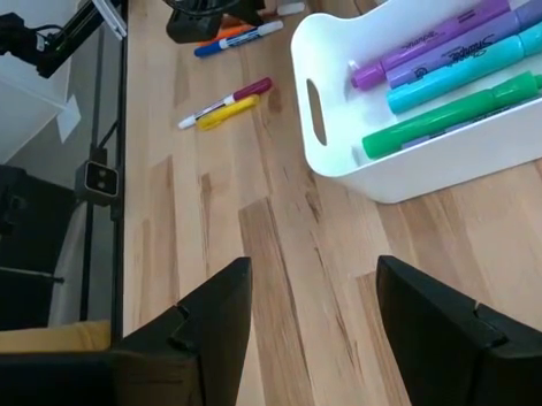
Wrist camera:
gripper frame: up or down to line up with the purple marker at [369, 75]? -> up
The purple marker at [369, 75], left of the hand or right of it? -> right
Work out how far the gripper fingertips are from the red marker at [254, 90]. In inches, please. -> 12.6 inches
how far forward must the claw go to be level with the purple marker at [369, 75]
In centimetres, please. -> 22.8 centimetres
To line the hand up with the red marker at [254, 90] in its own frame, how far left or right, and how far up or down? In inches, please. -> 1.6 inches to the left, 1.3 inches up
